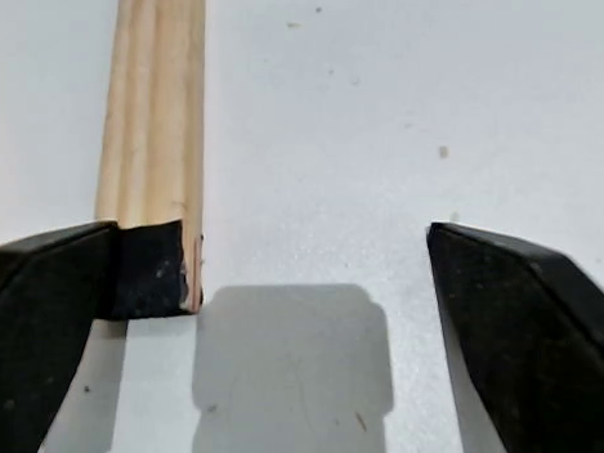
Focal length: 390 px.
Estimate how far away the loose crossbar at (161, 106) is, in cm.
10.7
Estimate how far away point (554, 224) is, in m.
0.093
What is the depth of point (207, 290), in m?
0.097
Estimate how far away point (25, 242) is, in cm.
7.5
